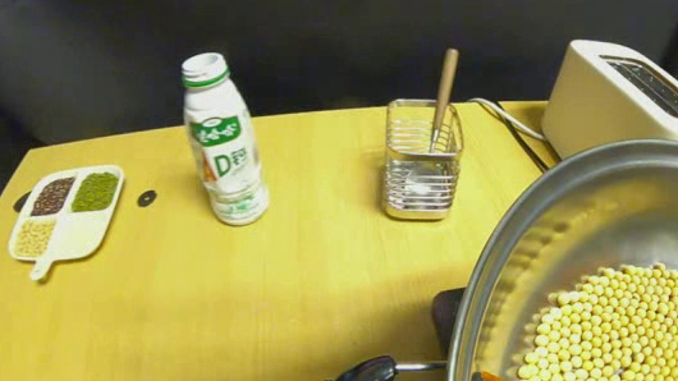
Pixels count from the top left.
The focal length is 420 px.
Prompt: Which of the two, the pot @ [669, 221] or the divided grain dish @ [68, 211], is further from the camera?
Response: divided grain dish

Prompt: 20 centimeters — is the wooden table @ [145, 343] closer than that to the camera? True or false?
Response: False.

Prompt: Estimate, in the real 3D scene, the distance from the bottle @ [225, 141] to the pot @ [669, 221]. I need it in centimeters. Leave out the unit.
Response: 35.6

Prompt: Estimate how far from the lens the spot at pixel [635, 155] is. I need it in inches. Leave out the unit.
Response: 6.8

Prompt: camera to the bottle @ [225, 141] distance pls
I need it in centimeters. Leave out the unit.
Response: 36.0

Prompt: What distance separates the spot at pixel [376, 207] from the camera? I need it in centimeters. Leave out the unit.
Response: 44.3

